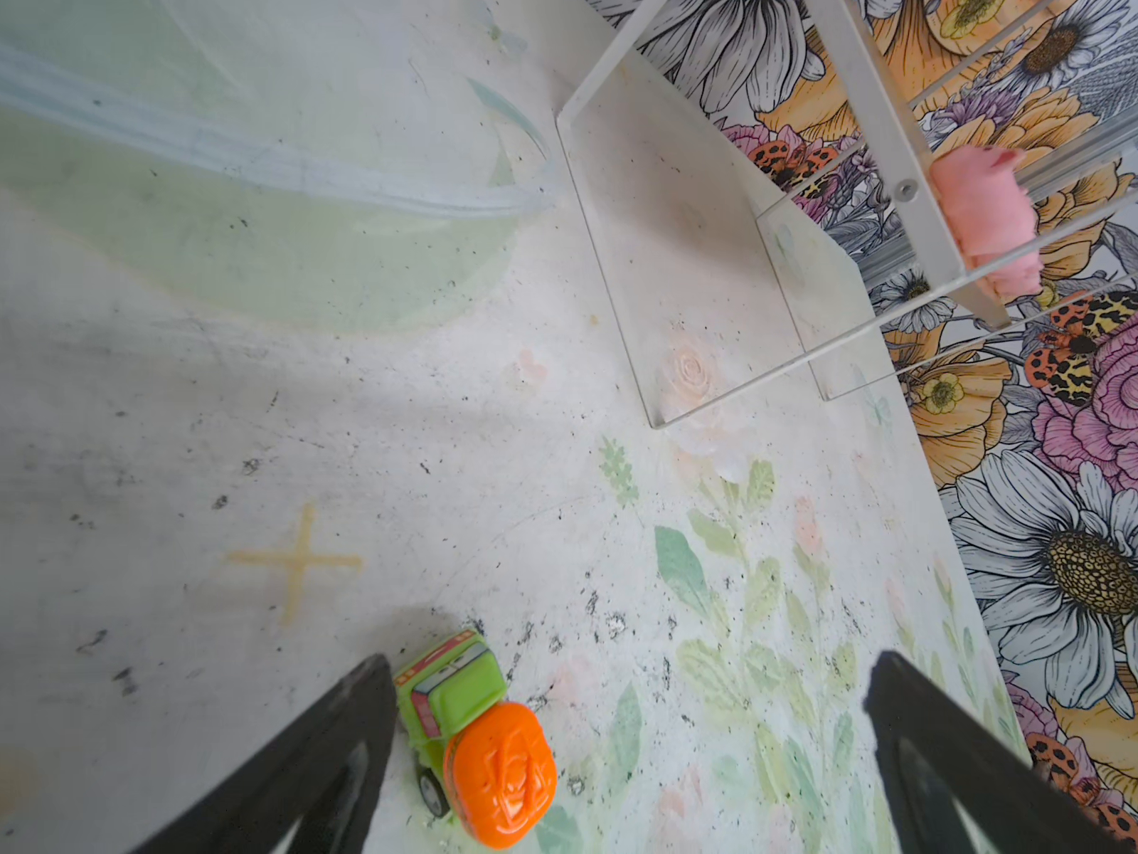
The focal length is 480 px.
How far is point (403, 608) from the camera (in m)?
0.156
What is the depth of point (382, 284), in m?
0.189
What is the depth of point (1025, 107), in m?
0.623
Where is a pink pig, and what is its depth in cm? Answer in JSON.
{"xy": [986, 206], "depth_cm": 19.2}
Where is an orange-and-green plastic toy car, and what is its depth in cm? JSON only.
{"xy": [488, 769], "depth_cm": 12.4}
